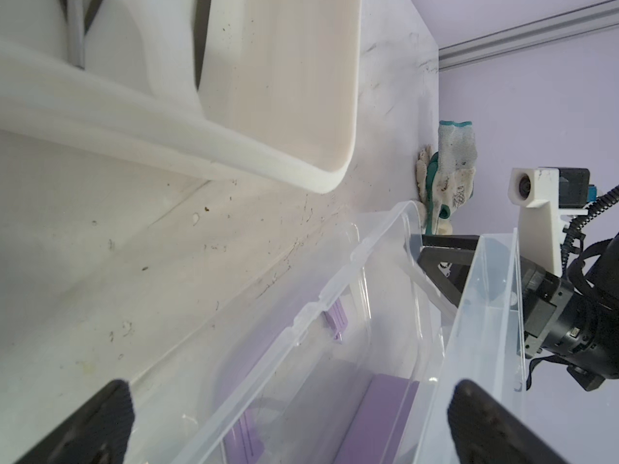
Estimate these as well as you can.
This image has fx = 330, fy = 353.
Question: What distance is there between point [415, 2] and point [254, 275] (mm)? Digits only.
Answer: 467

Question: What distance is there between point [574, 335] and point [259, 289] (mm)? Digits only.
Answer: 248

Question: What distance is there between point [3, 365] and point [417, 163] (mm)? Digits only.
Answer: 464

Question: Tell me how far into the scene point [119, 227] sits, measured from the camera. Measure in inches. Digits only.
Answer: 5.1

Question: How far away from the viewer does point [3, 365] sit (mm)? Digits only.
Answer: 102

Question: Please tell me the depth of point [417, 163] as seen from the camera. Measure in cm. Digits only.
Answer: 46.9

